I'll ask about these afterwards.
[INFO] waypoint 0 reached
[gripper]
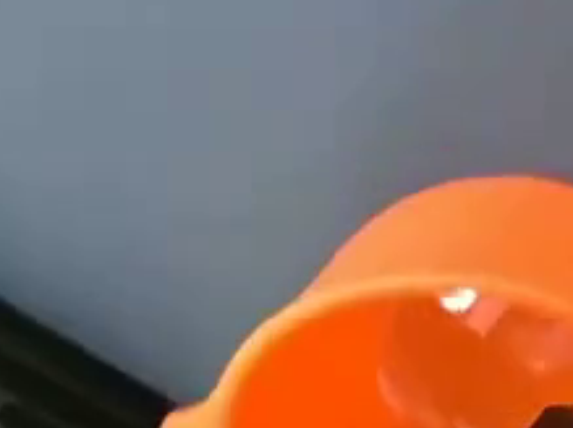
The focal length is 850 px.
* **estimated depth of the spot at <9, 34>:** 15.7 cm
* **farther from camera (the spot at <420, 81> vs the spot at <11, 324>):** the spot at <11, 324>
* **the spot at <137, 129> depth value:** 15.6 cm
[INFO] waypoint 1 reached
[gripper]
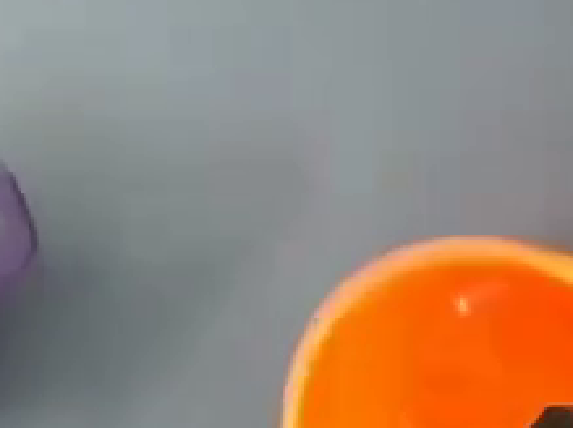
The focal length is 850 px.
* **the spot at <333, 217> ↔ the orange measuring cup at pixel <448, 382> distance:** 5.4 cm
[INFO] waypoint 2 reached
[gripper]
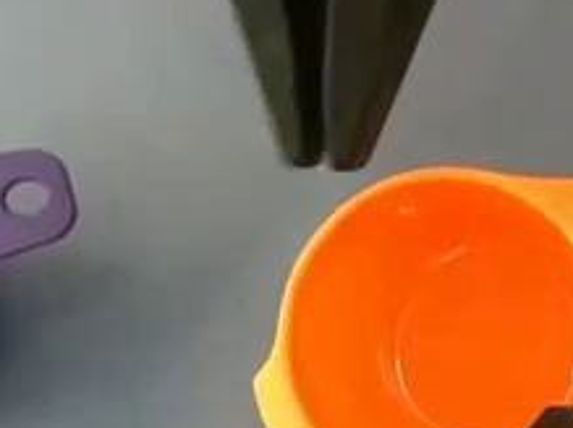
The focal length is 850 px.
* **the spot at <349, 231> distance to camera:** 19.5 cm
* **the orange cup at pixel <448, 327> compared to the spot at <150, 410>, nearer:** the orange cup at pixel <448, 327>
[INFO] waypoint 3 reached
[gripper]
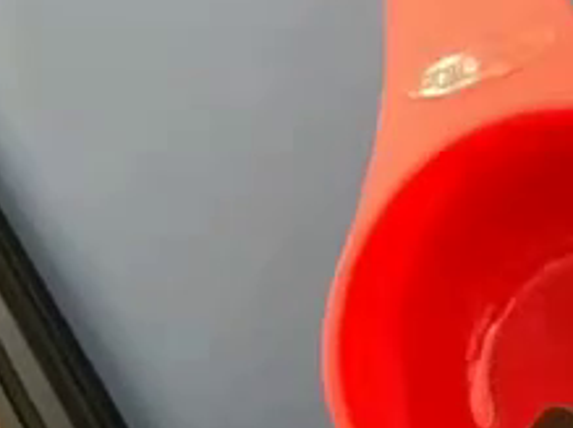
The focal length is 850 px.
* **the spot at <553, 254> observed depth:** 15.0 cm
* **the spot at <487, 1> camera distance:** 14.6 cm
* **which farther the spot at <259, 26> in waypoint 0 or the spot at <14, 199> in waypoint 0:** the spot at <14, 199> in waypoint 0
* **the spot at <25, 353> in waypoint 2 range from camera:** 28.8 cm
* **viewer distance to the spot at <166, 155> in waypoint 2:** 28.2 cm
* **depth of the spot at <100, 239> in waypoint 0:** 17.1 cm
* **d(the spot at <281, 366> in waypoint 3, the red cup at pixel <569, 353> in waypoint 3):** 8.9 cm
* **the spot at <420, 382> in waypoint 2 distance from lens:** 20.9 cm
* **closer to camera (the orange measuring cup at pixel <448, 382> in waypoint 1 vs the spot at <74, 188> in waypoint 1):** the orange measuring cup at pixel <448, 382> in waypoint 1
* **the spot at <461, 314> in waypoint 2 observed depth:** 21.1 cm
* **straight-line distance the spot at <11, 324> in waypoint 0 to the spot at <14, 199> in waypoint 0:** 3.0 cm
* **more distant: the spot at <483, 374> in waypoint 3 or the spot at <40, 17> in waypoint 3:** the spot at <40, 17> in waypoint 3
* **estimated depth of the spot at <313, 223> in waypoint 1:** 21.8 cm
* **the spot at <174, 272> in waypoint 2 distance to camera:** 27.2 cm
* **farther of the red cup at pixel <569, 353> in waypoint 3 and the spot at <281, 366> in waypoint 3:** the spot at <281, 366> in waypoint 3
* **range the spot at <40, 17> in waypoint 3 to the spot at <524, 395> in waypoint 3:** 20.2 cm
